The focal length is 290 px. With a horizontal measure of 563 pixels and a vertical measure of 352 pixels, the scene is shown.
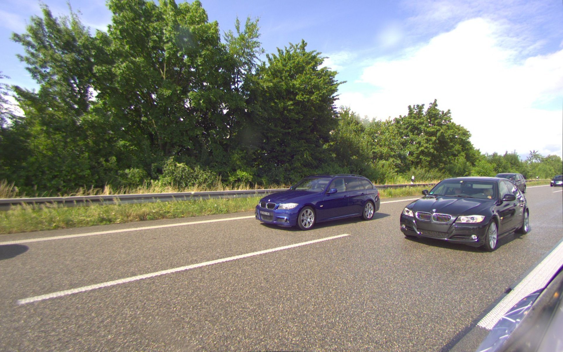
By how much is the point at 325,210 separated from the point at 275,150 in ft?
34.9

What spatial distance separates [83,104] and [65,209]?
5912mm

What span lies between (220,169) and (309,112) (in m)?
6.80

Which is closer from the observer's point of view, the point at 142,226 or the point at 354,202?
the point at 142,226

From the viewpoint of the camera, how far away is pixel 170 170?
13.1 metres

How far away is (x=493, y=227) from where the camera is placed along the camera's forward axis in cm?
567

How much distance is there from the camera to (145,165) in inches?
539

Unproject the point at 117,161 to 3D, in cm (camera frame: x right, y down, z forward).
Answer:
(-709, -46, 1286)

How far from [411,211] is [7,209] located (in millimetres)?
10079

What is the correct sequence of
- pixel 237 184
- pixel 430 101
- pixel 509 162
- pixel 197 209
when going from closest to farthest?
pixel 197 209 → pixel 237 184 → pixel 430 101 → pixel 509 162

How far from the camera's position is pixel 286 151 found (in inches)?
725

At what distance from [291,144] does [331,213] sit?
33.0 ft

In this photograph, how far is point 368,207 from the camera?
9.33 m

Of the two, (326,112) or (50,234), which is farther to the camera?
(326,112)

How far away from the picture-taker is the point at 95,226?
312 inches

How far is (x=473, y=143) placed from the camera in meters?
50.0

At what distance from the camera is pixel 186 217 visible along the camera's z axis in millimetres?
9525

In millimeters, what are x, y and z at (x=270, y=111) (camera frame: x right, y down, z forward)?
(-382, -3266, 16195)

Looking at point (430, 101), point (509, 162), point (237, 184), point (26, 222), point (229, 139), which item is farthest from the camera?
point (509, 162)

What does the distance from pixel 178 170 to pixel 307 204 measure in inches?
297

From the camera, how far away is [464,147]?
157 ft

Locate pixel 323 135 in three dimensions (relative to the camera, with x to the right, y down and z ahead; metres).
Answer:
(3.69, -2.84, 23.29)
